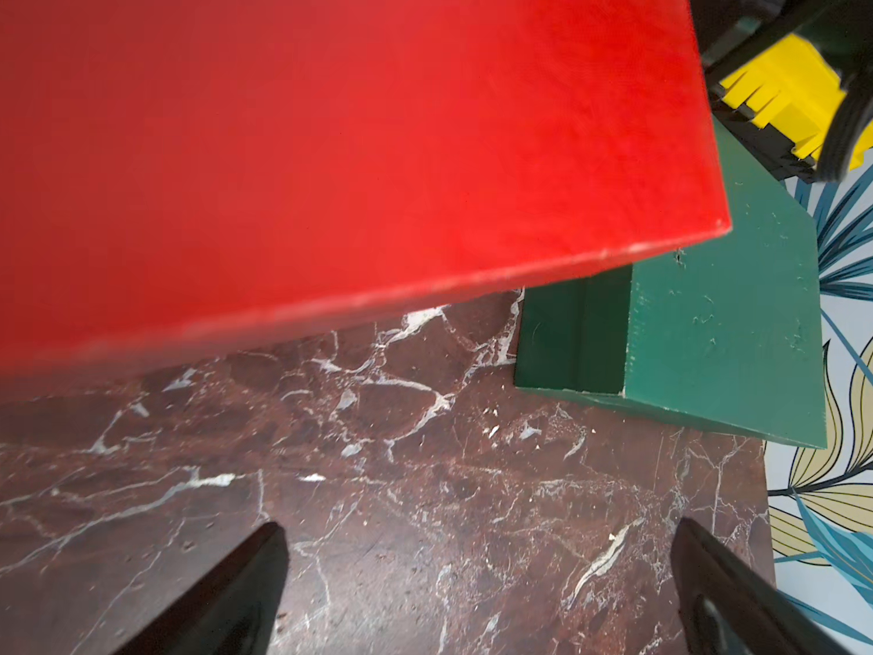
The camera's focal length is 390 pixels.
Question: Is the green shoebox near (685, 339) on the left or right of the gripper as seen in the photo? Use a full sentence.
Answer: Relative to the end effector, the green shoebox near (685, 339) falls on the right.

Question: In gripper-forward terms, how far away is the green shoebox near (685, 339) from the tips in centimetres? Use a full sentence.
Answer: In the gripper's forward direction, the gap from the tips to the green shoebox near (685, 339) measures 18.8 centimetres.

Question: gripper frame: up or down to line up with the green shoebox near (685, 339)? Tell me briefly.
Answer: The gripper should go down.

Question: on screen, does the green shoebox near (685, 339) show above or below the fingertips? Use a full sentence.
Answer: In the photo, the green shoebox near (685, 339) is above the fingertips.

